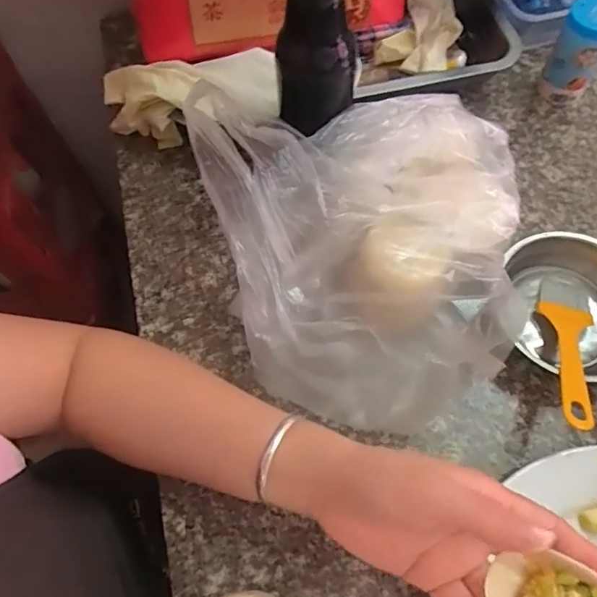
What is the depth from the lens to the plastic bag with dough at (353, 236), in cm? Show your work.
Edges: (359, 103), (357, 429)
True size parallel to the image plane ~ 25.0 cm
Size in the image = sqrt((359 - 357)**2 + (429 - 103)**2) = 326 px
Focal length ~ 510 px
Distance = focal length * true size / size in the image = 510 * 25.0 / 326 = 39.1 cm
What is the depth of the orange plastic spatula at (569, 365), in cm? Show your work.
Edges: (559, 304), (590, 430)
True size parallel to the image plane ~ 9.4 cm
Size in the image = sqrt((590 - 559)**2 + (430 - 304)**2) = 130 px
Distance = focal length * true size / size in the image = 510 * 9.4 / 130 = 36.9 cm
